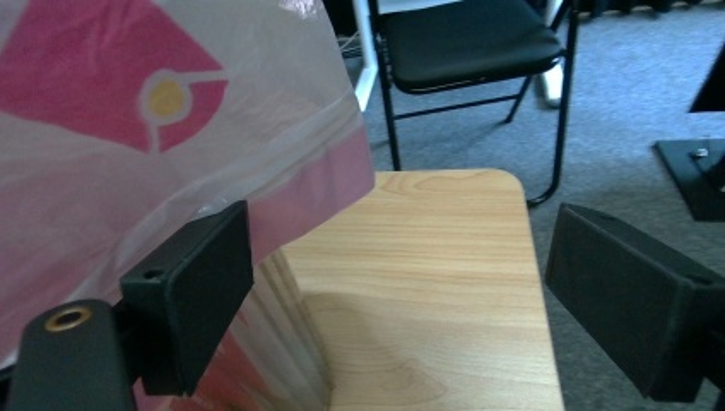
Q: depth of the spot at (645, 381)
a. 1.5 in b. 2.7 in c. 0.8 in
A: b
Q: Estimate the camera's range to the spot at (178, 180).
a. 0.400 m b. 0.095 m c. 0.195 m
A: b
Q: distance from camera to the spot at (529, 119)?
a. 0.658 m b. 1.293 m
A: b
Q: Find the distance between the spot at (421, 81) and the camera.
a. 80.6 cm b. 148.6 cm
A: a
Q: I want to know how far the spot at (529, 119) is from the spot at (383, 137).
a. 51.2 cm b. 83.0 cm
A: a
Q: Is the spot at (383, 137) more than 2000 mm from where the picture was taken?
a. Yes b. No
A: b
